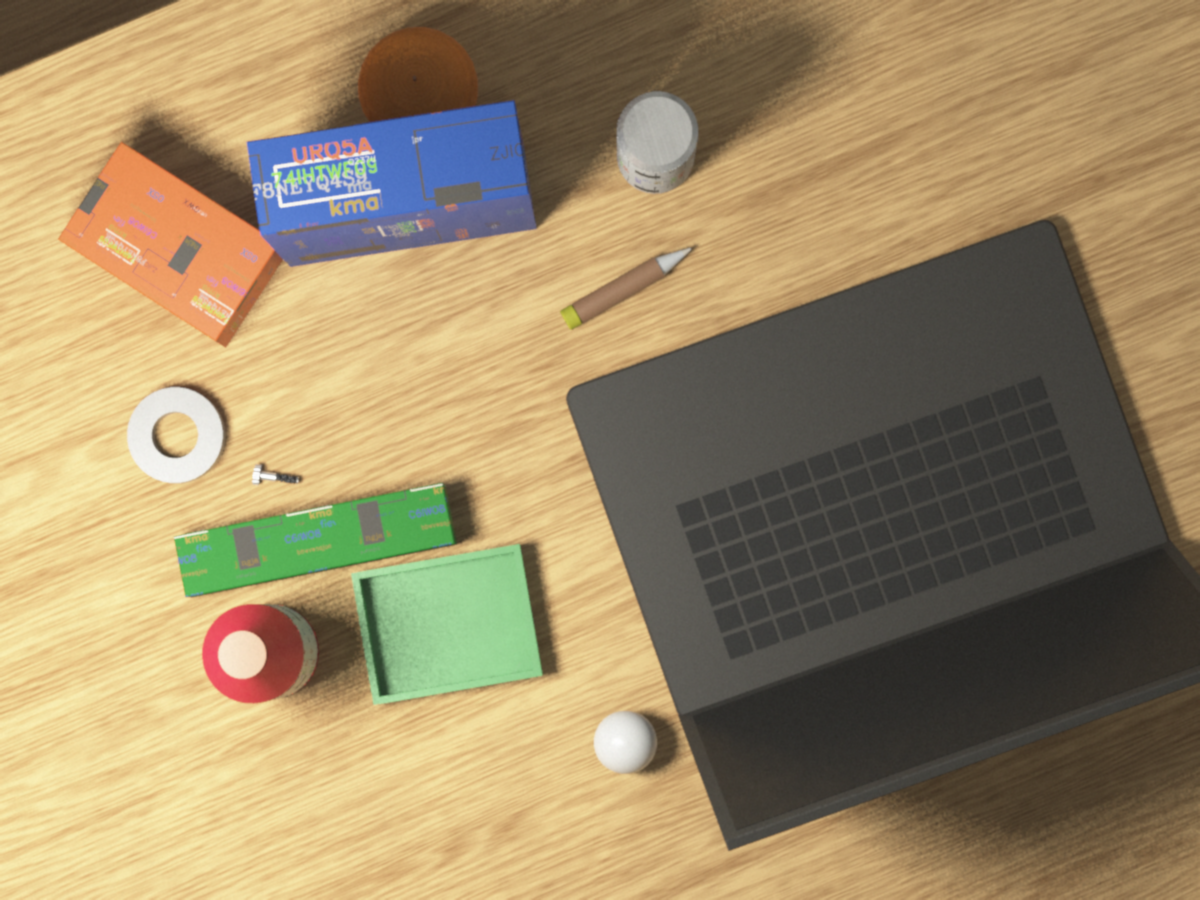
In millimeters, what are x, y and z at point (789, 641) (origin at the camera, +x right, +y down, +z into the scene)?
(129, 130, 2557)

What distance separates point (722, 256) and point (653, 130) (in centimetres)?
15.9

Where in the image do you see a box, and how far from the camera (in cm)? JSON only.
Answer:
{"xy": [315, 540], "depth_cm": 253.3}

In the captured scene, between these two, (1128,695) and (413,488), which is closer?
(1128,695)

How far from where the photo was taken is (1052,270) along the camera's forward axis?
2.567 m

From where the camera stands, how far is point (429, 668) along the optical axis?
101.02 inches

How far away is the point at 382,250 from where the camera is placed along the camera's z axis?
2564 millimetres

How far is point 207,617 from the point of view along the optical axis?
2.571 m

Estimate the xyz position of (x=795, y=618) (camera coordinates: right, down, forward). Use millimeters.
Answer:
(133, 114, 2556)

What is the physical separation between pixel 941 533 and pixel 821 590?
9.0cm

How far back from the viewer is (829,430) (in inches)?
100.89

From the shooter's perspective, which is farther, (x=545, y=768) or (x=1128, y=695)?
(x=545, y=768)

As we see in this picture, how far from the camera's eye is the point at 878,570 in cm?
255.7

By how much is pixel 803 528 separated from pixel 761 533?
29mm

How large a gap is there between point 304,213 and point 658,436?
0.331 m

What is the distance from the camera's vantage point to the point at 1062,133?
2583 mm

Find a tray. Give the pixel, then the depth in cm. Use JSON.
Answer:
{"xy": [446, 624], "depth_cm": 256.7}

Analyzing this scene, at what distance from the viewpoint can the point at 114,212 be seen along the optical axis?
2517 mm

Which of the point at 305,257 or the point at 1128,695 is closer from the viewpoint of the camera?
the point at 1128,695
